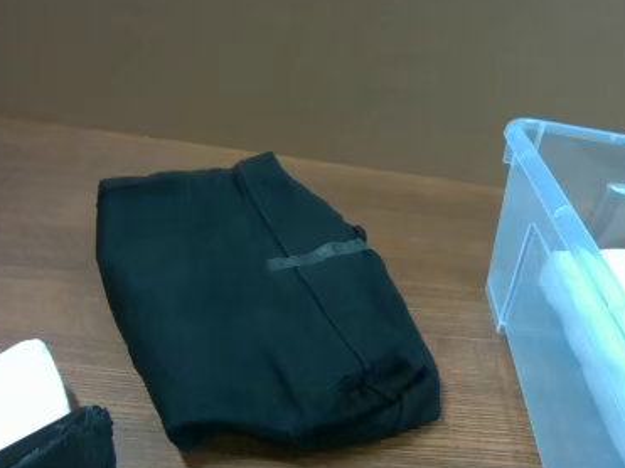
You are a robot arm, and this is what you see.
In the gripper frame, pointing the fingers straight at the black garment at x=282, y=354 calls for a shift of 54mm to the left and 113mm down.
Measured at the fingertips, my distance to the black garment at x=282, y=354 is 208mm.
